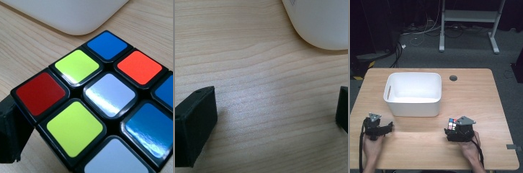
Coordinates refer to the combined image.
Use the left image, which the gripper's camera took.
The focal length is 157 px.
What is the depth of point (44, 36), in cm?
19.1
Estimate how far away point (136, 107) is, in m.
0.065
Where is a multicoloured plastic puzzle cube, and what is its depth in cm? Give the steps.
Location: (109, 104)
Edge pixels: (45, 69), (172, 154)
Apparent size = sqrt((172 - 45)^2 + (154 - 69)^2) = 153 px
Physical size: about 6.4 cm
Depth = focal length * physical size / apparent size = 157 * 6.4 / 153 = 6.6 cm
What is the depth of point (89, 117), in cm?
6.3
